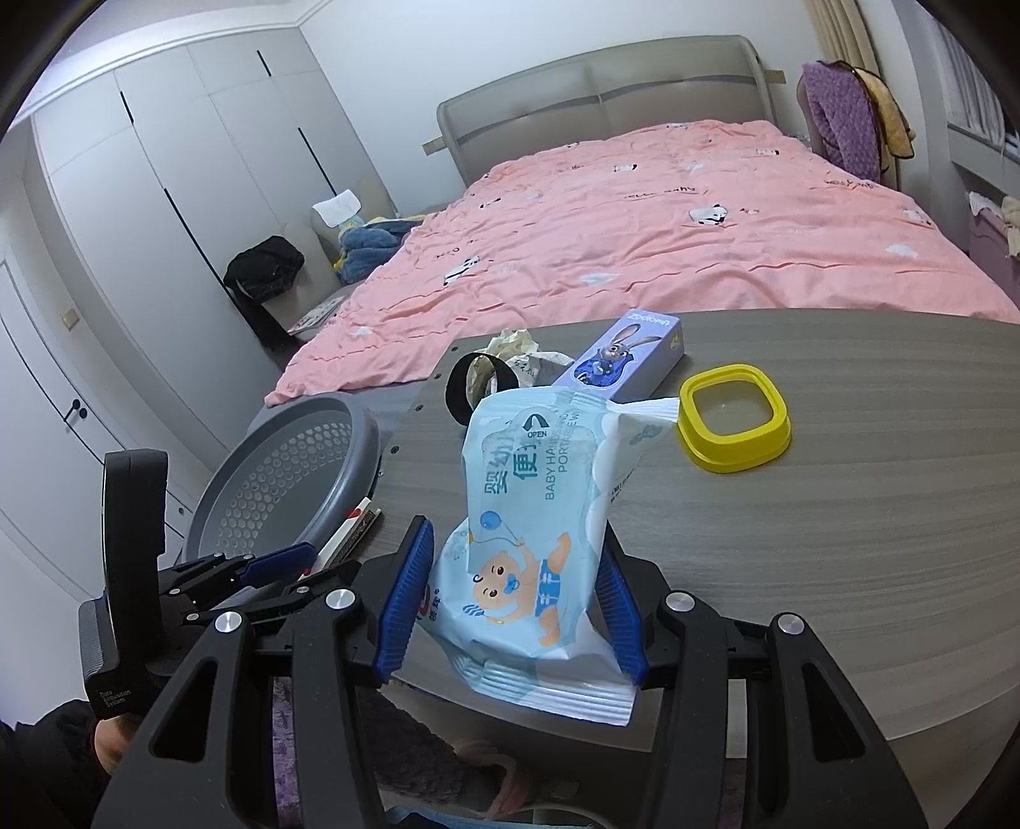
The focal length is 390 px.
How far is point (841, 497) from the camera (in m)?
0.149
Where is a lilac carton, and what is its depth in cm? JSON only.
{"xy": [632, 358], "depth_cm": 23.6}
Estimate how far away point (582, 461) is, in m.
0.096
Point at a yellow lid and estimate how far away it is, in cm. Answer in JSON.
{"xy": [745, 450], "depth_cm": 18.1}
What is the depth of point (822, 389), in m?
0.195
